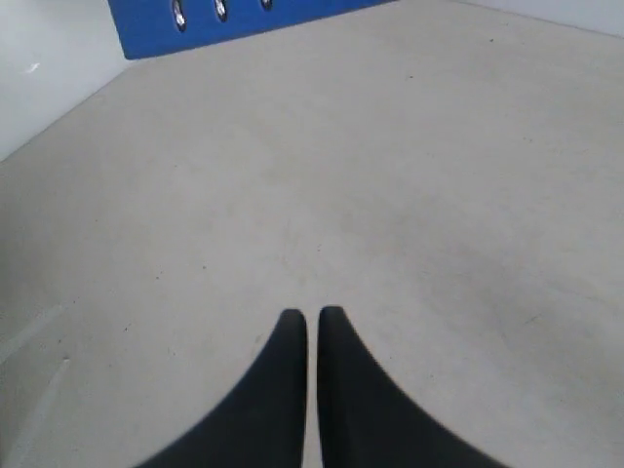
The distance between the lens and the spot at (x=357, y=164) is fifty-two centimetres.
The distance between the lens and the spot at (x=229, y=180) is fifty-seven centimetres.
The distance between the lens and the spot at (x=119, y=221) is fifty-nine centimetres.
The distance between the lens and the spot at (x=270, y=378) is eight centimetres.
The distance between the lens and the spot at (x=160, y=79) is seventy-nine centimetres.
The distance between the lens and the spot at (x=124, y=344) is forty-seven centimetres.
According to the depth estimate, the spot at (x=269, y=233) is fifty centimetres from the camera.
